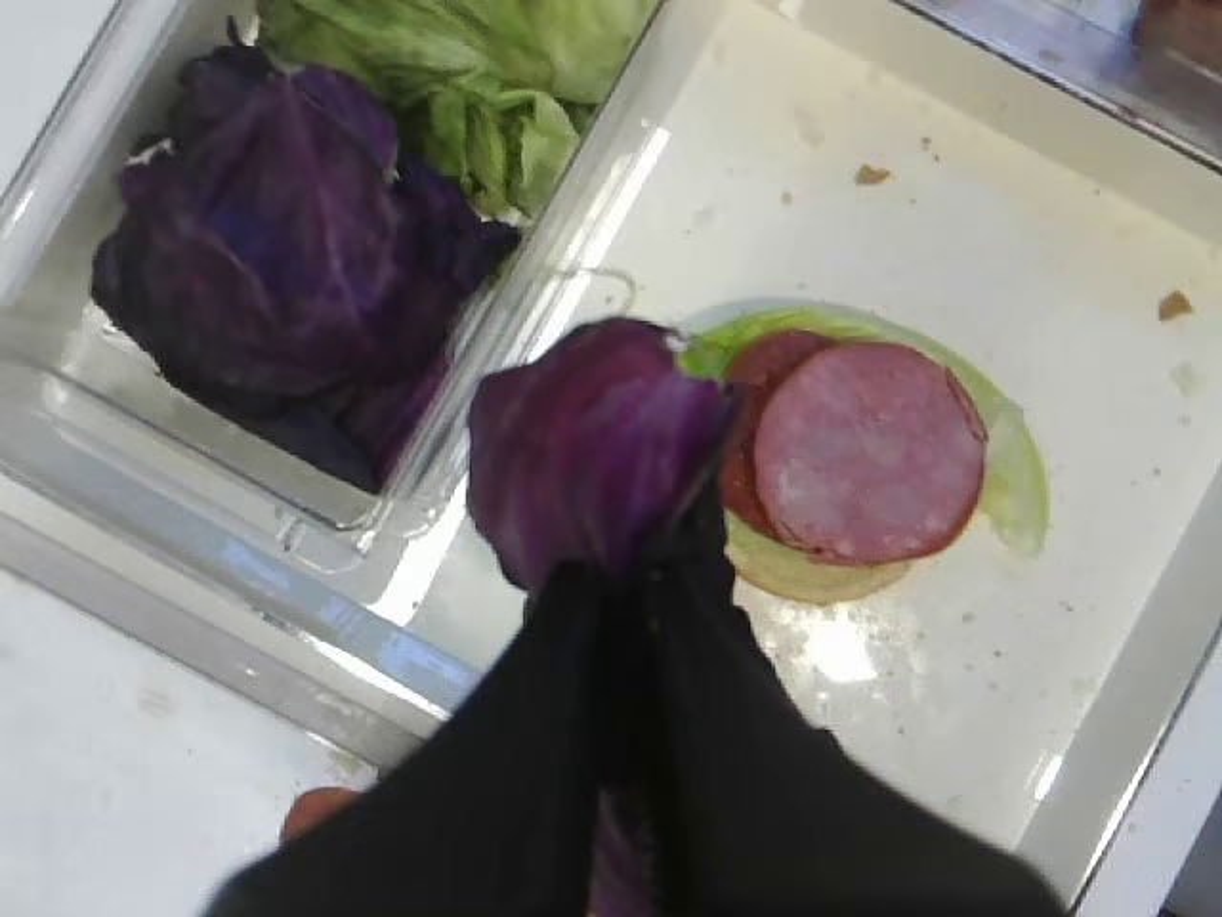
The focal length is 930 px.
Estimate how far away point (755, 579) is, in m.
0.284
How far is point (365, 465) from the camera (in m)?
0.287
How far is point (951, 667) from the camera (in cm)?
29.6
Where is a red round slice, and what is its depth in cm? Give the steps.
Position in the image: (871, 438)
Edges: (755, 453), (984, 453)
Span in the image = 984 − 755 = 229 px
Physical span ≈ 6.2 cm
Distance from the camera = focal length × physical span / span in the image = 930 × 6.2 / 229 = 25.2 cm
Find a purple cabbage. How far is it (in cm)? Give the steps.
Position in the image: (291, 272)
Edges: (134, 161), (448, 335)
Span in the image = √((448 − 134)² + (335 − 161)²) = 359 px
Physical span ≈ 10.3 cm
Distance from the camera = focal length × physical span / span in the image = 930 × 10.3 / 359 = 26.7 cm
